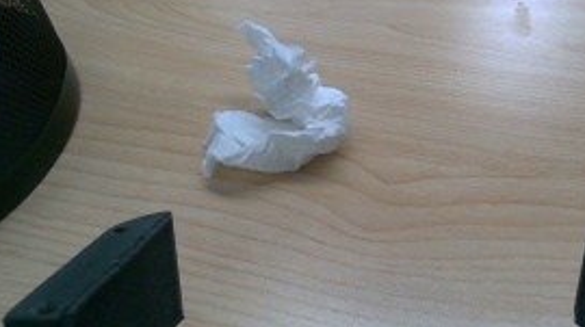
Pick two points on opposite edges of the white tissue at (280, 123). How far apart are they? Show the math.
Actual size ~ 5.2 cm
Edge pixels: (266, 172), (303, 50)
Size in pixels = sqrt((303 - 266)**2 + (172 - 50)**2) = 127 px
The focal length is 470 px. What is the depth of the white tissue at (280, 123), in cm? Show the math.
Depth = focal length * actual size / size in pixels = 470 * 5.2 / 127 = 19.2 cm
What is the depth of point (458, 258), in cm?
17.2
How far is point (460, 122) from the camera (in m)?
0.21
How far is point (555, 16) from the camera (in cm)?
25.5
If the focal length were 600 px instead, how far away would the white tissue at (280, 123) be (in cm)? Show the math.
Depth = focal length * actual size / size in pixels = 600 * 5.2 / 127 = 24.6 cm
